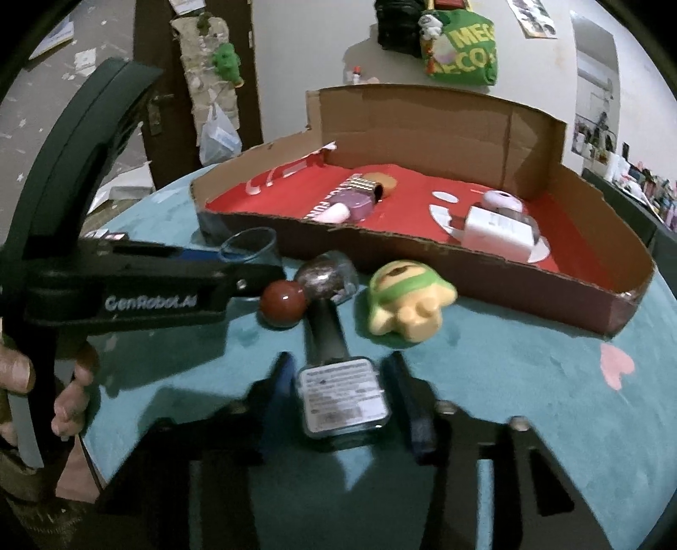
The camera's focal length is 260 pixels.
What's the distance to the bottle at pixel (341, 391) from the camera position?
9.4 centimetres
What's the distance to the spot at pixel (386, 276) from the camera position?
13.0 centimetres
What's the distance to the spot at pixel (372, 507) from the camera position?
7.3 centimetres
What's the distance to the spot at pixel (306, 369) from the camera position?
10.3 centimetres
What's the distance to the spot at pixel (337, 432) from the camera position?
8.2 centimetres
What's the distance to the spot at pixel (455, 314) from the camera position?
14.4 centimetres
